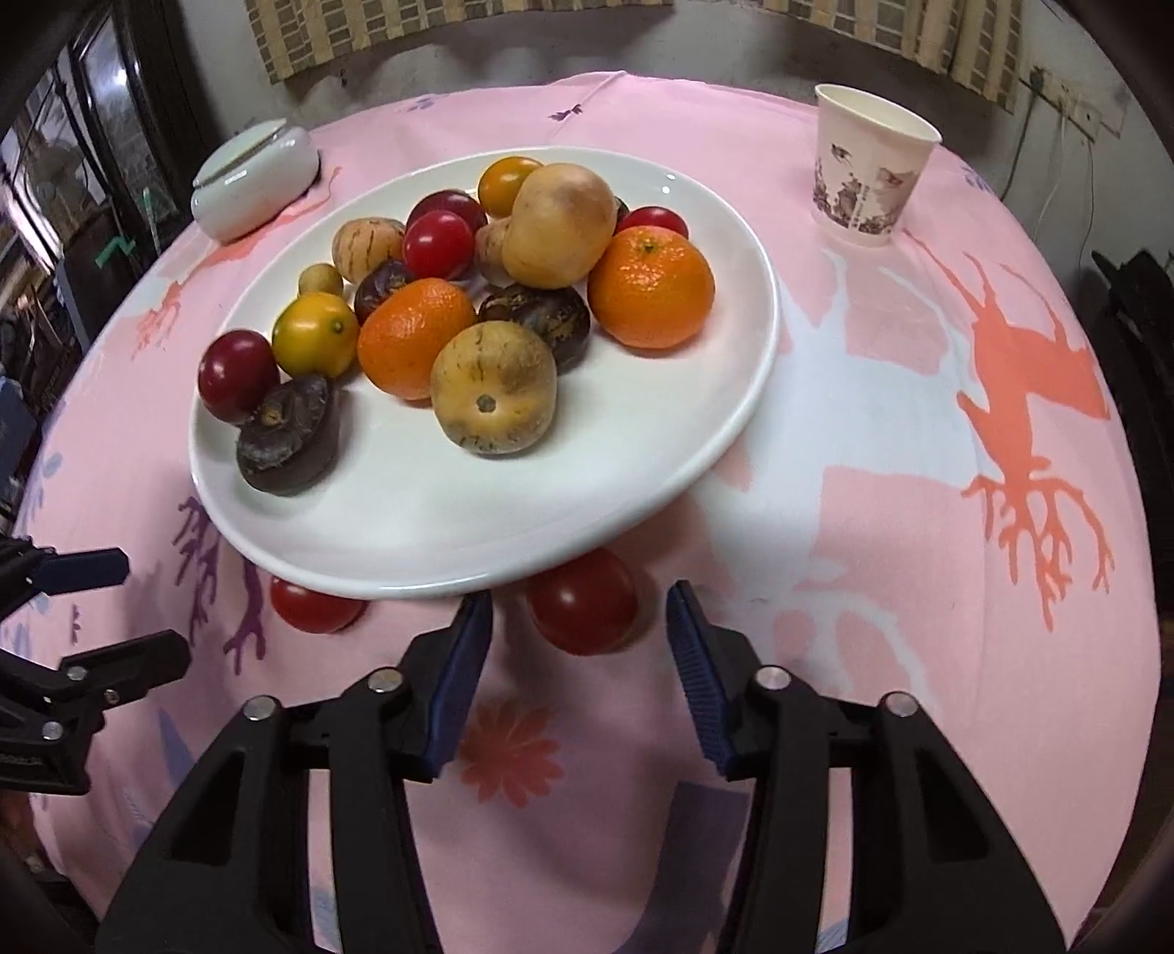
Query: Is the brown round fruit at pixel (495, 379) more than 20 millimetres in width?
Result: yes
Query: Depth check: which is nearer the camera, the white plate or the brown round fruit at pixel (495, 379)?
Result: the brown round fruit
Query: How far off is the paper cup from whoever took this picture?
Result: 138 millimetres
